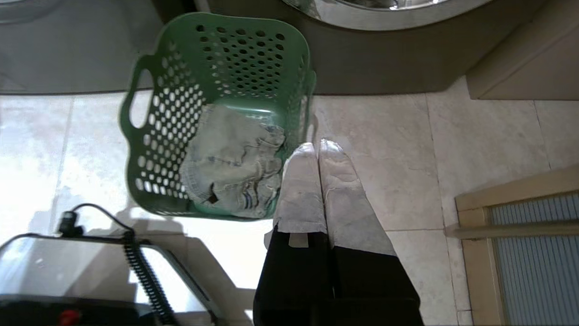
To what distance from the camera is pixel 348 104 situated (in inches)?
33.92

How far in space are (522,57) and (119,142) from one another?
3.332 ft

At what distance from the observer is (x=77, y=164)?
30.82 inches

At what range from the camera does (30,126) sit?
0.802m

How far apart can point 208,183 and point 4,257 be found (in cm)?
34.8

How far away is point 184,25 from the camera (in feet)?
1.836

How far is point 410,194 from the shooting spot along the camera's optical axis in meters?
0.808

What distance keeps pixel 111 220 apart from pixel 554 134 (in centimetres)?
125.4

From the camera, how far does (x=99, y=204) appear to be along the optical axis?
0.759 metres

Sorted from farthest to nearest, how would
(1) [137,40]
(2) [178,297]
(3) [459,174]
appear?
(3) [459,174] > (1) [137,40] > (2) [178,297]

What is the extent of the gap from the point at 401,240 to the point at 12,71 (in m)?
1.017

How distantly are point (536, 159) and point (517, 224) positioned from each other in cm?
48.6

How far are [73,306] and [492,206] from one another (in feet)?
2.746

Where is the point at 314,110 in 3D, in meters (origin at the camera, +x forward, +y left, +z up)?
(0.855, -0.068, 0.150)

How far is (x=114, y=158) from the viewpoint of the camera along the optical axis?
0.791 metres

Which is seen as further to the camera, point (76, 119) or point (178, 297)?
point (76, 119)

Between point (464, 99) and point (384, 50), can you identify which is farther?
point (464, 99)

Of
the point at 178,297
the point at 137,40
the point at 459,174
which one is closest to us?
the point at 178,297

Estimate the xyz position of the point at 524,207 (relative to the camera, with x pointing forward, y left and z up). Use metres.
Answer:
(0.590, -0.464, -0.088)

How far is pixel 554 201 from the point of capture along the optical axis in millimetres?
525

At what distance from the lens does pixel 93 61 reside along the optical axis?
691 mm

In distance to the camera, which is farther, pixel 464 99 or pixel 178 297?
pixel 464 99

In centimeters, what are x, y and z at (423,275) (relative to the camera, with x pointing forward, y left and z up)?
(75.3, -33.3, -28.0)
